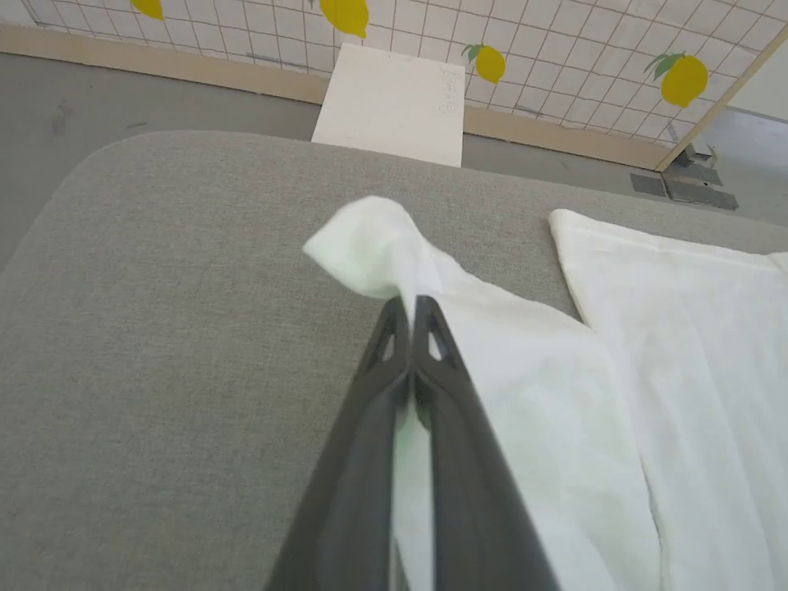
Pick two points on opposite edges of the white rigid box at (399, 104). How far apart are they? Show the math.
Actual size ≈ 22.1 cm
Edges: (327, 92), (463, 116)
Size in the image = sqrt((463 - 327)^2 + (116 - 92)^2) = 138 px
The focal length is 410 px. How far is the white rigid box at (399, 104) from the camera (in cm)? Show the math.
Depth = focal length * actual size / size in the image = 410 * 22.1 / 138 = 65.7 cm
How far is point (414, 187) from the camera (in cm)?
28.5
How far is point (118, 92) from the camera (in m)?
0.786
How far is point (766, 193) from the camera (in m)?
0.898
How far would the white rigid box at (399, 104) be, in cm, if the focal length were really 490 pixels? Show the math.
Depth = focal length * actual size / size in the image = 490 * 22.1 / 138 = 78.5 cm
